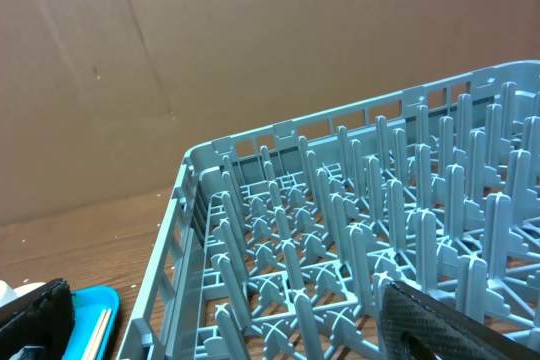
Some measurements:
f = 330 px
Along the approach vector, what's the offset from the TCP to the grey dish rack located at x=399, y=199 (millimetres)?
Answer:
Around 214 mm
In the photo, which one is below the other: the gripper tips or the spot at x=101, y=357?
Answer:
The spot at x=101, y=357
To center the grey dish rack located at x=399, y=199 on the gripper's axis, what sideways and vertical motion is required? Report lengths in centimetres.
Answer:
17.1 cm to the right and 8.1 cm down
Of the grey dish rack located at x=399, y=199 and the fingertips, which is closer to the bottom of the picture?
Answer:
The fingertips
